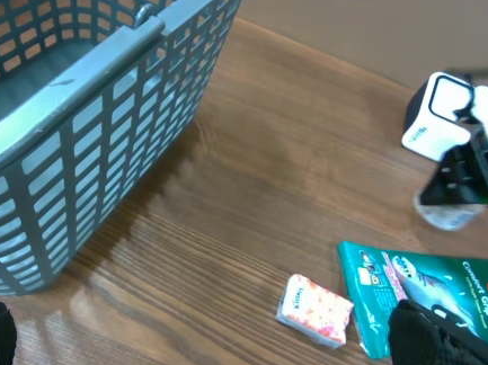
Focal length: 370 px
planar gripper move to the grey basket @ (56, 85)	6 cm to the left, 4 cm up
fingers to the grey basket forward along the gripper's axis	9 cm
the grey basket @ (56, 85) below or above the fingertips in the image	above
